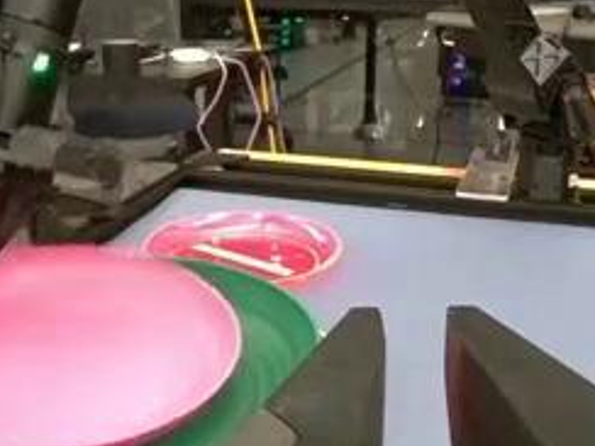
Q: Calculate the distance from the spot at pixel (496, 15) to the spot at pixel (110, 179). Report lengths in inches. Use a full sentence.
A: The Euclidean distance from the spot at pixel (496, 15) to the spot at pixel (110, 179) measures 14.7 in.
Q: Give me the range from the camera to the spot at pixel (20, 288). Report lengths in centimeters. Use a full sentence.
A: Seen from the camera, the spot at pixel (20, 288) lies at a depth of 49.7 cm.
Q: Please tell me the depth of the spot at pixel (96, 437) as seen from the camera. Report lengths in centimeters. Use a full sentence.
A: From where the picture was taken, the spot at pixel (96, 437) is about 37.5 cm away.
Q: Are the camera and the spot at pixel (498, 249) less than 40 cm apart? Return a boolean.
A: False
